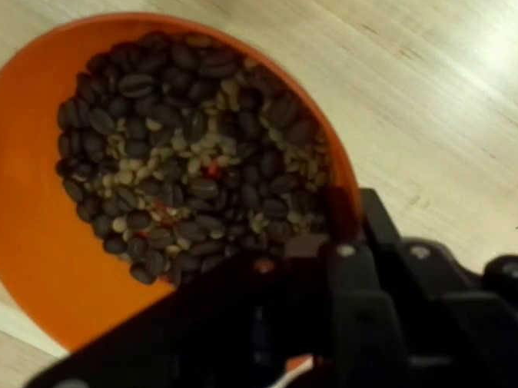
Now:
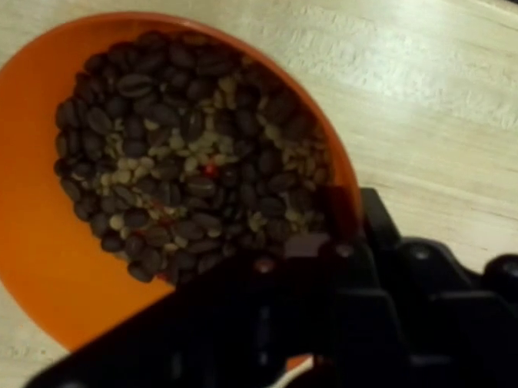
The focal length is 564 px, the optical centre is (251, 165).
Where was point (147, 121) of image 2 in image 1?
moved
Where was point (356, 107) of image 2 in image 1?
out of view
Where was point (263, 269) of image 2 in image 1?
on the gripper
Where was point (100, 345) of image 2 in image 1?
on the gripper
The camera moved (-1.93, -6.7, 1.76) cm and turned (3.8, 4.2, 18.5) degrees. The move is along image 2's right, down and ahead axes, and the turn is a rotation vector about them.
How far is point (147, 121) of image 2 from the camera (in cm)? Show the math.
In image 1: it moved, so can't triangulate
Depth ~ 19.1 cm
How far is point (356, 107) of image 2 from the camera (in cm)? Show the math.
In image 1: out of view, so can't triangulate
Depth ~ 25.0 cm
